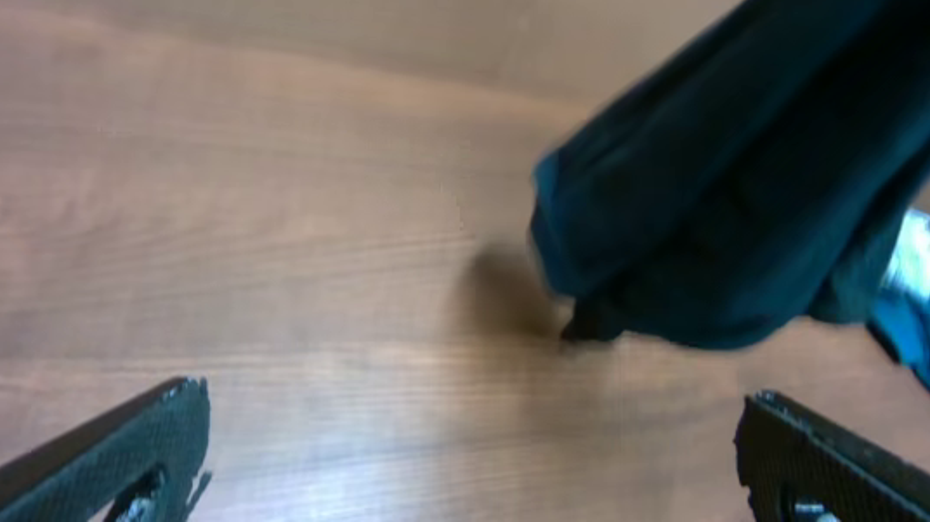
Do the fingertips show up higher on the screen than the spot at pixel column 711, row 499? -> yes
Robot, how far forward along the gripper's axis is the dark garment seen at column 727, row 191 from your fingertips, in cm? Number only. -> 19.0
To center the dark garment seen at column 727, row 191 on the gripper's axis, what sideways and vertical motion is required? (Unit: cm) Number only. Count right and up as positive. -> (12.7, -4.5)
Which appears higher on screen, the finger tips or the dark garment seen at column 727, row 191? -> the dark garment seen at column 727, row 191
